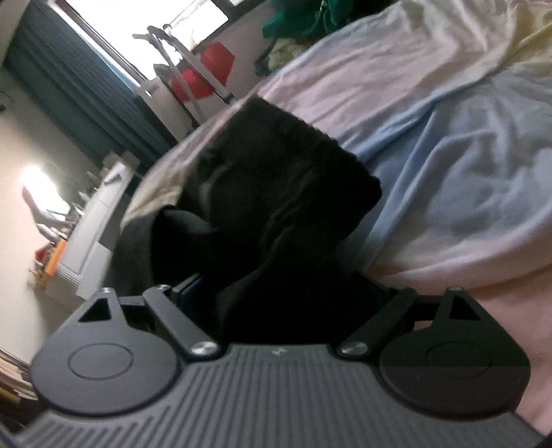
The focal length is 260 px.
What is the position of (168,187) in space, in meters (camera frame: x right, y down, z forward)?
(-0.246, -0.060, 0.520)

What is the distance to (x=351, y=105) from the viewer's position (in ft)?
0.982

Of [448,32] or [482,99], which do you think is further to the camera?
[448,32]

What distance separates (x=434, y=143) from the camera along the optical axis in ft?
0.631

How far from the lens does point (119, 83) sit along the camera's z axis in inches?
54.15

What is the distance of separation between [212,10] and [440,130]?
186.8 centimetres

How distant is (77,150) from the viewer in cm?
161.2

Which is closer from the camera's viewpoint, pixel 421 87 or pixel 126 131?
pixel 421 87

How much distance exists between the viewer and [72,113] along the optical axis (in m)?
1.428

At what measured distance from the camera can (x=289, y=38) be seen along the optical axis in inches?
46.66

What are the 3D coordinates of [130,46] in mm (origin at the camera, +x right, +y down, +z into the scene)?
(-1148, -1287, 1390)

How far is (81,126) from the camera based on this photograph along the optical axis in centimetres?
152.0

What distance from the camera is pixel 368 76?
318 mm

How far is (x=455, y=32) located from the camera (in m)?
0.254

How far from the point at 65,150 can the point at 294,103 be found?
2.111 meters

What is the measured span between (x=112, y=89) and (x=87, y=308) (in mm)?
1989

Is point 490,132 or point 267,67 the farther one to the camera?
point 267,67

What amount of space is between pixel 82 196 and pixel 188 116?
39.44 inches

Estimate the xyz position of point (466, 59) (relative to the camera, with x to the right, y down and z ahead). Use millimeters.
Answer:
(236, -197, 216)

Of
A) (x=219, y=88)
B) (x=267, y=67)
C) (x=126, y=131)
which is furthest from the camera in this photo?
(x=126, y=131)

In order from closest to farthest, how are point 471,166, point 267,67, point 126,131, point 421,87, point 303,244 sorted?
point 303,244 < point 471,166 < point 421,87 < point 267,67 < point 126,131

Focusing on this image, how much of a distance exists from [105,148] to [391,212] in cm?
220.7

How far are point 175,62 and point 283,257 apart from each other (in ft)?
4.455
